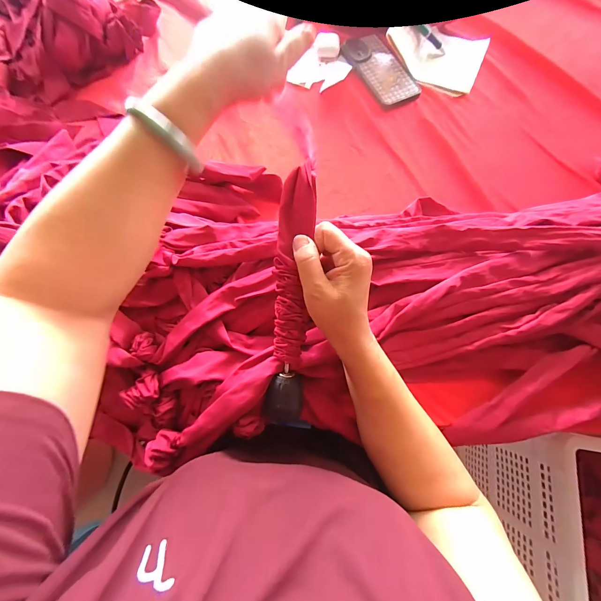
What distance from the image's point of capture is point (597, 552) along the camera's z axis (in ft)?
2.330

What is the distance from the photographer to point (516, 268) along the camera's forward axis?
1.153 feet

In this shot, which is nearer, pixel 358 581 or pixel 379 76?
pixel 358 581

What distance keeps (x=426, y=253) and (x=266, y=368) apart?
0.255 metres

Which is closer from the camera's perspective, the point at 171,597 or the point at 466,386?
the point at 171,597

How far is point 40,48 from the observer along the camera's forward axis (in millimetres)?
460

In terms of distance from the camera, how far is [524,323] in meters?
0.343

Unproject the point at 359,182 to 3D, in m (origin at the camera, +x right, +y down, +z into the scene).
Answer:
(0.095, -0.191, 0.462)

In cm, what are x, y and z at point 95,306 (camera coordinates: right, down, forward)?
(-16.0, 0.5, 22.3)

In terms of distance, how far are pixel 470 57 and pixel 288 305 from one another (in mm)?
613

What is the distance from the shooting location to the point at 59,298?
0.200 metres

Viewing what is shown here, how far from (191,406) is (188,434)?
1.38 inches

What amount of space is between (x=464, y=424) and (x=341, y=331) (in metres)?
0.216

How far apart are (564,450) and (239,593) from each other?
2.117ft

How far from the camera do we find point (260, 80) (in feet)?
0.827

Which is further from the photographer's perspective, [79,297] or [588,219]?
[588,219]

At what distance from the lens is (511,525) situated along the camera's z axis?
65.3cm

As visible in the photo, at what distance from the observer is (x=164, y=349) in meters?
0.336

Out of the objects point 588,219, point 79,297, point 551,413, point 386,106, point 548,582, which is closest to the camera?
point 79,297

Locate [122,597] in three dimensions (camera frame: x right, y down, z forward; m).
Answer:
(-0.093, 0.155, 0.149)

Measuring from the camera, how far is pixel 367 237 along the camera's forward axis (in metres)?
0.358

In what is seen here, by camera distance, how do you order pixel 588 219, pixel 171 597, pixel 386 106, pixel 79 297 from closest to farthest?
1. pixel 171 597
2. pixel 79 297
3. pixel 588 219
4. pixel 386 106

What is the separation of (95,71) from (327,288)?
0.599m
